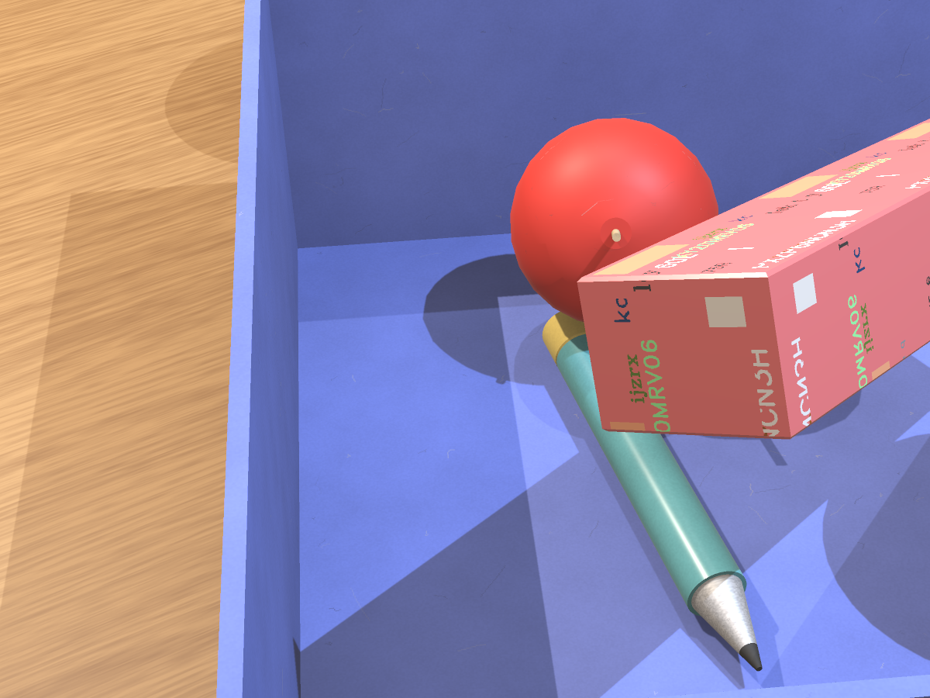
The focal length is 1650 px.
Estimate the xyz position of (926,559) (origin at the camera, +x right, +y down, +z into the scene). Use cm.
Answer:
(13.0, 5.9, 46.6)

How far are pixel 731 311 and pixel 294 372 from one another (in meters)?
0.219

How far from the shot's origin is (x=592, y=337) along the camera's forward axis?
1.116ft

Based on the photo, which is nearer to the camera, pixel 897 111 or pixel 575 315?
pixel 575 315

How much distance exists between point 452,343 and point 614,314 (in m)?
0.210

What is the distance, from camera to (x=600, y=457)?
1.641ft

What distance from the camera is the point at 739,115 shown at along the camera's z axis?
56.1 cm

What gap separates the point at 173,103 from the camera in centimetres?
66.6

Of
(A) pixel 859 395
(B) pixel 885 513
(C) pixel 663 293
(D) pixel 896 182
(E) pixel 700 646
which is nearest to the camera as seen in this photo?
(C) pixel 663 293

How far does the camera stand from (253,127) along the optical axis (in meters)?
0.430

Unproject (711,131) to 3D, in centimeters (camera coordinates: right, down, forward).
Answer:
(8.4, -7.4, 56.4)

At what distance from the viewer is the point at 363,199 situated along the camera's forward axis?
0.571 metres

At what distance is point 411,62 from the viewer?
53.7 centimetres

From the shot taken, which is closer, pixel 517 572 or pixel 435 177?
pixel 517 572

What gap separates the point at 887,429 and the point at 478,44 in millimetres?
178

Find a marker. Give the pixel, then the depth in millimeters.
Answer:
[662, 502], 463 millimeters

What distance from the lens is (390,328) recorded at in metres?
0.548

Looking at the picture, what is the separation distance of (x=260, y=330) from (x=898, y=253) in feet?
0.484
